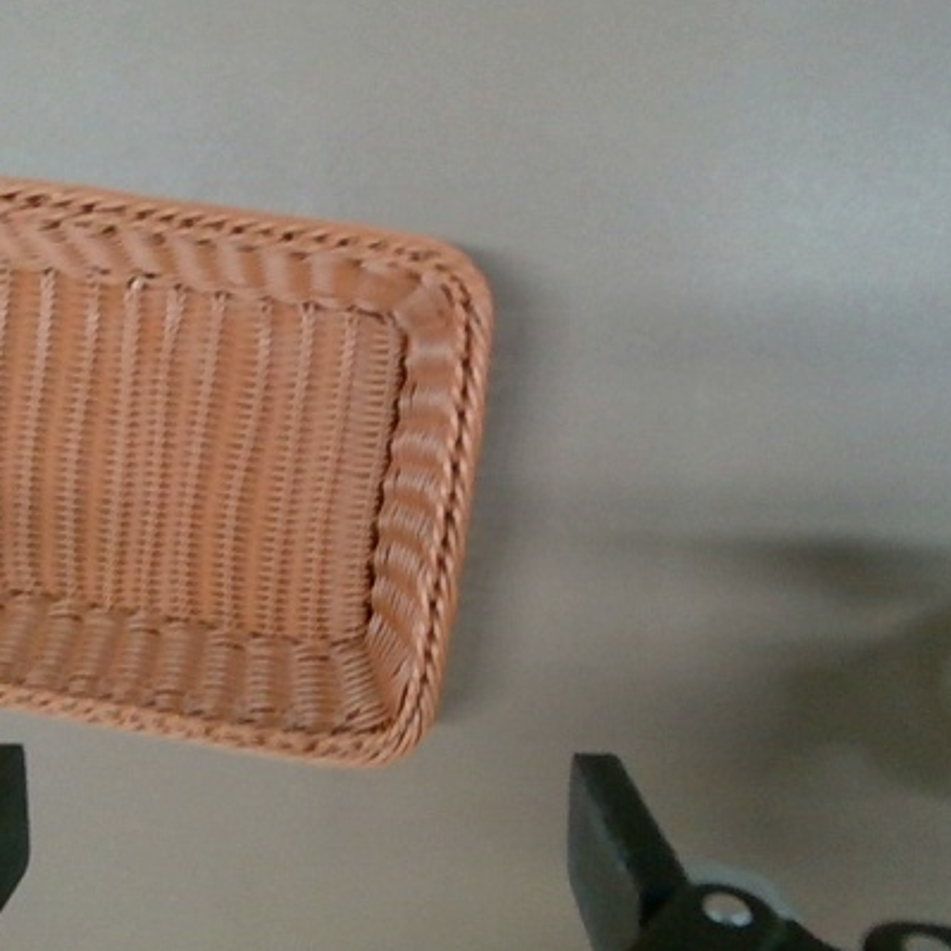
(1) Tell me whether the jaws would still fall short of the brown basket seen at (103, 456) once pushed 7 inches along their axis.
Solution: yes
(2) How much should the hand move in the plane perpendicular to the gripper's axis to point right at the brown basket? Report lengths in inches. Number only. Use signs: + is right and down.
Solution: (-4.7, -1.3)
